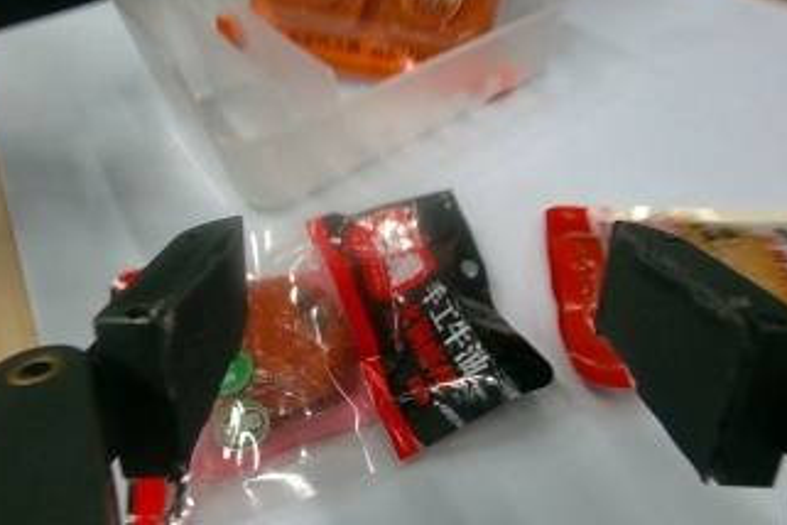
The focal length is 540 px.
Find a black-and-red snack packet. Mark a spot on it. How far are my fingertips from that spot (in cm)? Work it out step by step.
Where the fingertips would meet: pixel (411, 260), depth ≈ 11.2 cm
Black-and-red snack packet: pixel (447, 361), depth ≈ 19.0 cm
Ahead = object depth - fingertip depth = 19.0 - 11.2 = 7.8 cm
Right of the fingertips ≈ 1.9 cm
Down from the fingertips ≈ 4.1 cm
Total distance = √(ahead² + right² + down²) = √(7.8² + 1.9² + 4.1²) = 9.0 cm
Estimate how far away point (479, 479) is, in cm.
18.0
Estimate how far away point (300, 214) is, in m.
0.27
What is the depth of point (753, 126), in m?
0.29
